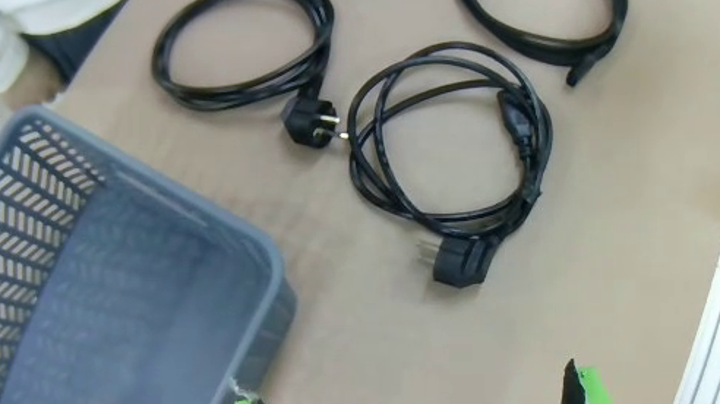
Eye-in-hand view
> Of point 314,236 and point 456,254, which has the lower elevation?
point 314,236
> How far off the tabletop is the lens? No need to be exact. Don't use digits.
thirty-nine centimetres
